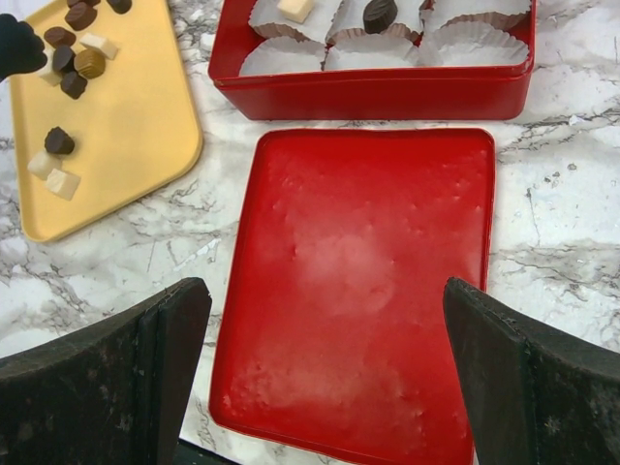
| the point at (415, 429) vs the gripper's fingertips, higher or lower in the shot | lower |
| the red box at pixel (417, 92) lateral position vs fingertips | right: 63 millimetres |
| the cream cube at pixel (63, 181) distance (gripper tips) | 399 millimetres |
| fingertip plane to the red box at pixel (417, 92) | 195 millimetres |
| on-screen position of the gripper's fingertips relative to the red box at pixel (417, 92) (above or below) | below |
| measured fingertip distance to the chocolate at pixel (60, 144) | 420 millimetres |
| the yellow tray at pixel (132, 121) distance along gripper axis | 292 millimetres |
